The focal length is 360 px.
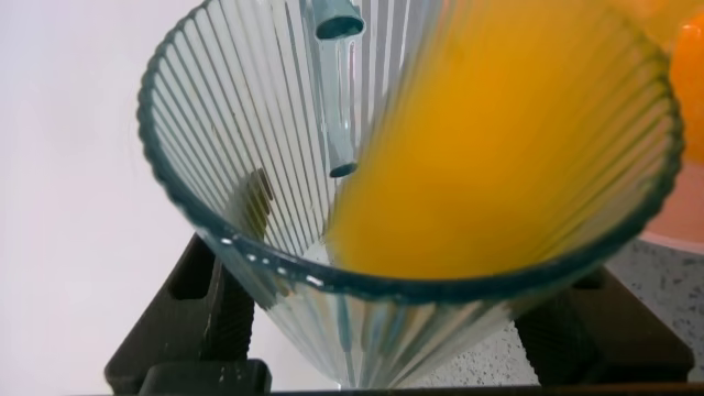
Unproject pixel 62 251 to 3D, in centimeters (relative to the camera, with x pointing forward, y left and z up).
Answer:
(35.4, 28.5, -5.5)

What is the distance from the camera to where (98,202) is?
0.36 meters

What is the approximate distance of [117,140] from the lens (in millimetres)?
355

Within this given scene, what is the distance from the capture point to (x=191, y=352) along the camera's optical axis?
2.55 inches

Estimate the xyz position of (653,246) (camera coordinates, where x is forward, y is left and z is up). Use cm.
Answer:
(16.1, -14.1, -2.3)

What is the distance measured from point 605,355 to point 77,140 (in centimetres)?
42.3

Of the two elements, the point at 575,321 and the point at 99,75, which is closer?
the point at 575,321

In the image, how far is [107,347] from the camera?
383 millimetres

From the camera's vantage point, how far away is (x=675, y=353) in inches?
2.43

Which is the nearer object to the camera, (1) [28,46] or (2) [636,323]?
(2) [636,323]

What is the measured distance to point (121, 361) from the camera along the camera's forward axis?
0.204ft

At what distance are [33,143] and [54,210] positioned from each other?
0.07m

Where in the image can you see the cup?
[264, 143]

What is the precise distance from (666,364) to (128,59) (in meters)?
0.43

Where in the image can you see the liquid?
(506,143)

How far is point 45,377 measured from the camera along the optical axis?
36.6 cm

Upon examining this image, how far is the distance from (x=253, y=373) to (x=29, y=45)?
1.333 feet

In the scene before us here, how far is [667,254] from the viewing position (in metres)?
0.16
